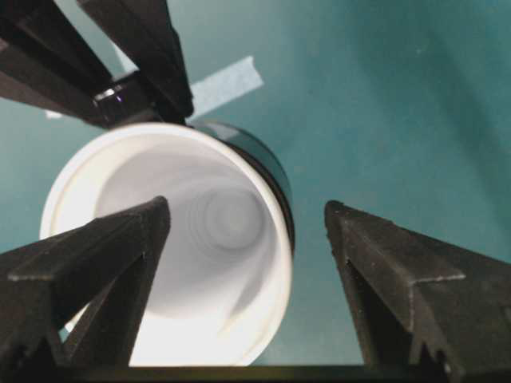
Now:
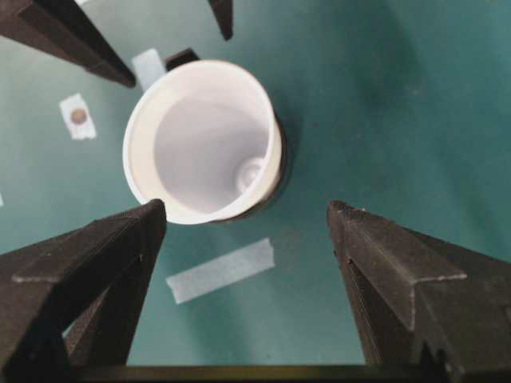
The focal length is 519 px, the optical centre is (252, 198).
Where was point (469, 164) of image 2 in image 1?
[477, 134]
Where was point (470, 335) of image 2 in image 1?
on the gripper
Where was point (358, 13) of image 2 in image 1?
out of view
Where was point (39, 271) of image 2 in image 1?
on the gripper
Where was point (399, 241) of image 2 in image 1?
on the gripper
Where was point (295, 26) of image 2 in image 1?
out of view
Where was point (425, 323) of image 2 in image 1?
on the gripper
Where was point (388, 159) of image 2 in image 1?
[389, 132]
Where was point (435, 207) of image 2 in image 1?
[440, 182]
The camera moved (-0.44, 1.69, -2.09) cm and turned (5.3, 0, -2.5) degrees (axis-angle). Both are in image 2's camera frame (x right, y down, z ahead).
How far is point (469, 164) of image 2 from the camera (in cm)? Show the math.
In image 1: (477, 134)
Lens distortion: small
With the camera's turn undone = (477, 134) rotated by (-5.3, 0, 2.5) degrees = (477, 192)
Shift in y = 192 - 164 = 28 px
Pixels from centre = 192 - 198 = -6 px
Depth = (focal length · move down - pixels from centre · move ahead) / shift = (519 · 1.69 - (-6) · (-2.09)) / 28 = (877.11 - 12.54) / 28 = 864.57 / 28 = 30.9 cm
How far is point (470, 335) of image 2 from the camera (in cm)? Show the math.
In image 1: it moves with the camera, so can't triangulate
Depth by eye ≈ 7.8 cm
